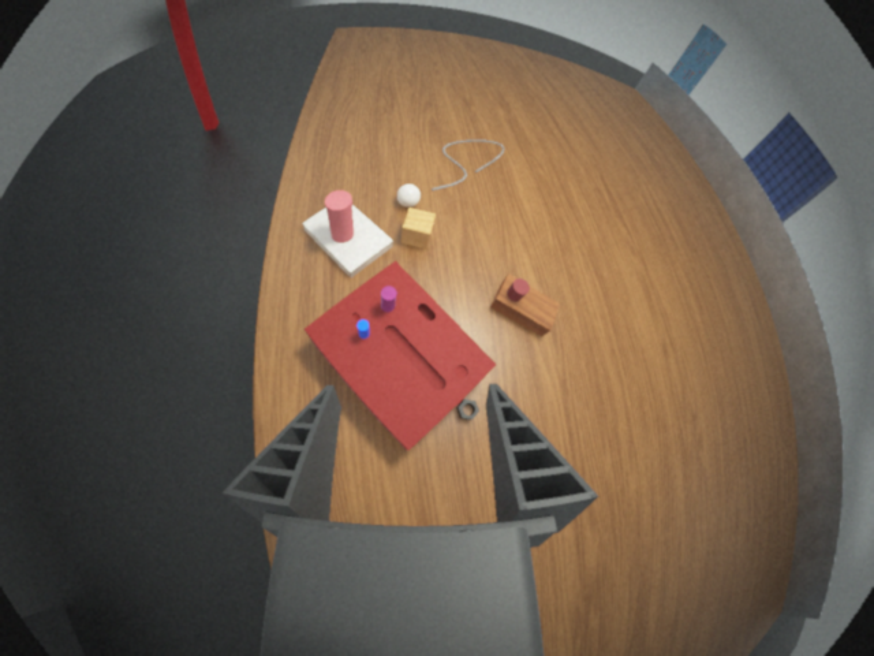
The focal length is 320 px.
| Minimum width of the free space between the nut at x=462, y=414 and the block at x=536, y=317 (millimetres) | 108 mm |
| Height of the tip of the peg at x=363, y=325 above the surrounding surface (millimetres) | 21 mm |
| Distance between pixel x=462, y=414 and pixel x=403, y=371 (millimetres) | 78 mm |
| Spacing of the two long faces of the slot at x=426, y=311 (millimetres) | 10 mm |
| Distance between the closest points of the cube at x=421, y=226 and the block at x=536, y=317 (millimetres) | 99 mm |
